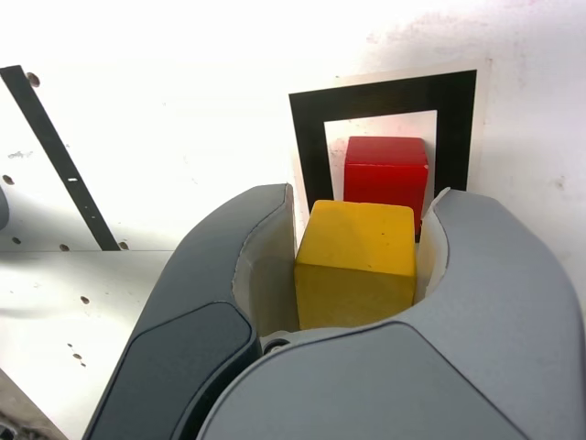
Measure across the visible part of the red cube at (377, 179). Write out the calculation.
True size: about 3.9 cm
Endpoints: (344, 174), (425, 187)
Apparent size = sqrt((425 - 344)^2 + (187 - 174)^2) = 82 px
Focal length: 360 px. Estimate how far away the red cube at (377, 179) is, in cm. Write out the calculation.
Distance from the camera = focal length * true size / apparent size = 360 * 3.9 / 82 = 17.1 cm
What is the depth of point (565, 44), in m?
0.16
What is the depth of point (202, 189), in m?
0.25
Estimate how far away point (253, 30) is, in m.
0.19
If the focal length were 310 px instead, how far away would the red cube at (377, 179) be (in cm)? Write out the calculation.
Distance from the camera = focal length * true size / apparent size = 310 * 3.9 / 82 = 14.7 cm
